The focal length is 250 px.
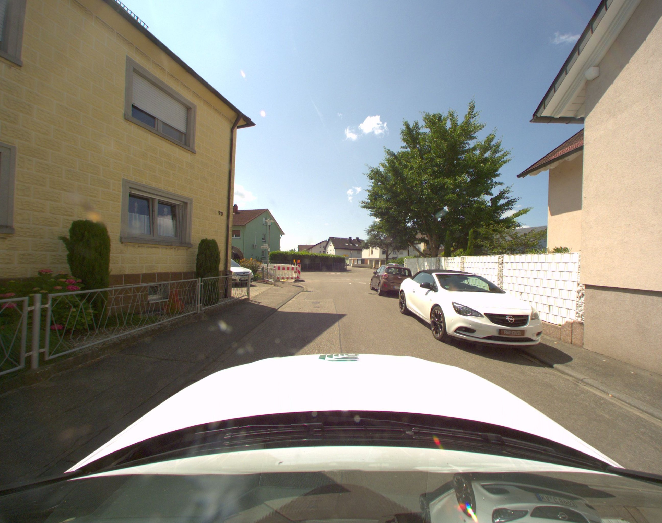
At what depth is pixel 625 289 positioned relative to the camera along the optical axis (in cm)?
422

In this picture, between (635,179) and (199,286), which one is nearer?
(635,179)

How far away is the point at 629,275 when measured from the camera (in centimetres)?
414

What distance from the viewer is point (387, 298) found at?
35.6 feet

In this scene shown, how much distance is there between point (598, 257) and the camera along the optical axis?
4.64 m

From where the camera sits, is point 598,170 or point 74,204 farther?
point 74,204

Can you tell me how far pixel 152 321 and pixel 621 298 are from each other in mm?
8877

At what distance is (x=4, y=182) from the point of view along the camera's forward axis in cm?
419

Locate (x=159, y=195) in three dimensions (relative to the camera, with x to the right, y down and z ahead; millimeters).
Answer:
(-4886, -1769, 6880)

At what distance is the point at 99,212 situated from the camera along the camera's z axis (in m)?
5.40

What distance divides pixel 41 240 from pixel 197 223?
3.51m

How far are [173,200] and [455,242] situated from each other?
47.3 ft

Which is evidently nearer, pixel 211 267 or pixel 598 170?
pixel 598 170

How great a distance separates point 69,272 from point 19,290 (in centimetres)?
60

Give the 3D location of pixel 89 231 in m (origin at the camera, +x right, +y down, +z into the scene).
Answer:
(-4.60, -0.52, 4.63)

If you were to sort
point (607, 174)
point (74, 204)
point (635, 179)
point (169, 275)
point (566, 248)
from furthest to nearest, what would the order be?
point (169, 275)
point (566, 248)
point (74, 204)
point (607, 174)
point (635, 179)

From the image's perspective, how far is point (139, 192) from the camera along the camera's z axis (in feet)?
20.8

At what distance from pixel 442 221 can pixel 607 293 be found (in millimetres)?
12577

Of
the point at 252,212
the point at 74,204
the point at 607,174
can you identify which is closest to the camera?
the point at 607,174

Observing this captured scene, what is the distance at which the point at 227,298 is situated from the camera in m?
8.77

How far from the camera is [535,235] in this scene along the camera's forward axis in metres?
10.4

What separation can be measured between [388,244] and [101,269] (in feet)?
181

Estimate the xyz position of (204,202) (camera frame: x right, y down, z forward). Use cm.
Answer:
(-427, -184, 808)
